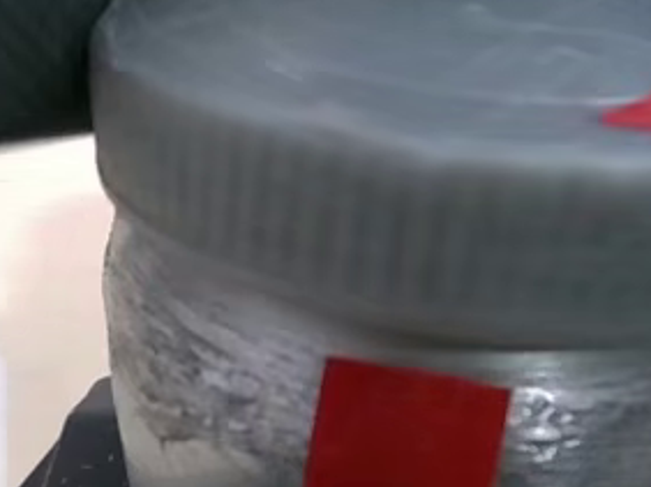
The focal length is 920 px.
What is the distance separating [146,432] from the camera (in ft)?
0.190

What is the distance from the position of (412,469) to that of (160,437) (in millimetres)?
16

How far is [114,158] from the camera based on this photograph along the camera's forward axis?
5.7 cm

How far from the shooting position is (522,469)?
2.04 inches

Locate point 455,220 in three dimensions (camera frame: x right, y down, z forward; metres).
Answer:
(0.007, -0.001, 0.051)

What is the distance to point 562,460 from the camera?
52 mm

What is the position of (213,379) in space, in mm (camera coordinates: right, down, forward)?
(-7, 8, 54)

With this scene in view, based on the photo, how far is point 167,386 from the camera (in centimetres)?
5.6

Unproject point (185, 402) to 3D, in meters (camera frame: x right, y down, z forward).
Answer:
(-0.009, 0.010, 0.055)

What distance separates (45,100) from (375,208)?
2.4 centimetres

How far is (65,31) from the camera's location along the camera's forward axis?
0.061 m

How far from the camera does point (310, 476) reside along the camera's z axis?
2.08 inches

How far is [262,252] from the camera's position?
5.2 centimetres

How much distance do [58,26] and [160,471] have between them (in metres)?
0.030

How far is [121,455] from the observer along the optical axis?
0.224 feet

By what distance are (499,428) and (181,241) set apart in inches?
0.84
